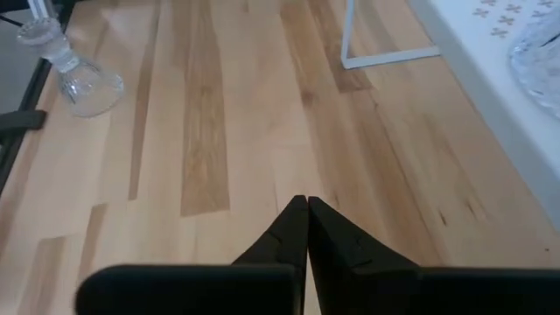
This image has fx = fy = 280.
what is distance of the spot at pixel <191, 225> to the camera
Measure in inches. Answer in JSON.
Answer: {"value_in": 10.1}
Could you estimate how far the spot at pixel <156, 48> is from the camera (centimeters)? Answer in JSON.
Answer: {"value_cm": 38.7}
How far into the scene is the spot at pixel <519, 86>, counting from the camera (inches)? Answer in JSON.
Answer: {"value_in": 4.4}
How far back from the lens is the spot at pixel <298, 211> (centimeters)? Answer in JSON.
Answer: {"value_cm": 8.7}
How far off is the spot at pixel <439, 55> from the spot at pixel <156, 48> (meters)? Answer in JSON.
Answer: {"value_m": 0.365}
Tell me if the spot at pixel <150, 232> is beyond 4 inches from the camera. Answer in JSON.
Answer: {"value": true}
